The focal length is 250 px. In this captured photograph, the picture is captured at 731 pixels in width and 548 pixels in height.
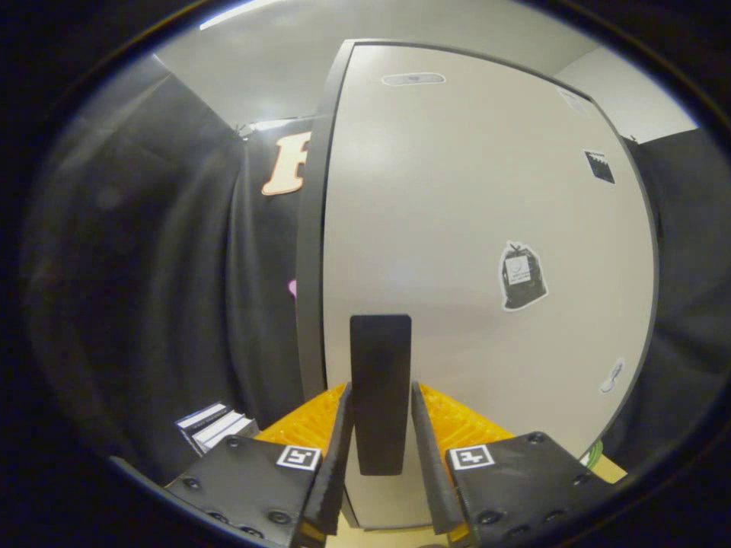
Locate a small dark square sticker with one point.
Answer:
(599, 166)

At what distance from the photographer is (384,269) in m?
0.15

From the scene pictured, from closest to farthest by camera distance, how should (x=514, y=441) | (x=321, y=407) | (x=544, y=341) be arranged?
(x=514, y=441) → (x=321, y=407) → (x=544, y=341)

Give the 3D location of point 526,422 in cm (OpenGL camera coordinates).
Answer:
(13.3, -14.5, -14.2)

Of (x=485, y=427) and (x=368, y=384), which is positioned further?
(x=368, y=384)

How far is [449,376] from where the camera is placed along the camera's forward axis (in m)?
0.15

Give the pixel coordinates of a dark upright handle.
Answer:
(380, 392)

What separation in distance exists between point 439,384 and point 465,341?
0.04 meters

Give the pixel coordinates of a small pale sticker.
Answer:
[611,376]

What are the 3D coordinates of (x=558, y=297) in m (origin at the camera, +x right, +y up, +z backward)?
(0.144, -0.019, -0.146)

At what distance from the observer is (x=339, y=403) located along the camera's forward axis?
109 mm

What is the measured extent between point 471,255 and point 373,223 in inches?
2.67

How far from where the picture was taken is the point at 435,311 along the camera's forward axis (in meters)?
0.15

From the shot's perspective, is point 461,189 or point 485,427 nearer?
point 485,427

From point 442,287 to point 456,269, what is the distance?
1.6 centimetres

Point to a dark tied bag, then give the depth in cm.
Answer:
(523, 275), 14.8 cm

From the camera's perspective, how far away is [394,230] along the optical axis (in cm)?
15.5

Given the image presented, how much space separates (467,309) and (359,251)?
0.08 metres

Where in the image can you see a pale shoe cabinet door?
(476,228)

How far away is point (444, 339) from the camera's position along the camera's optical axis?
0.15m

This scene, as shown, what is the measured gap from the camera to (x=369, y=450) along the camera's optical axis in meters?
0.12

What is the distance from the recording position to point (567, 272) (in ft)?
0.48
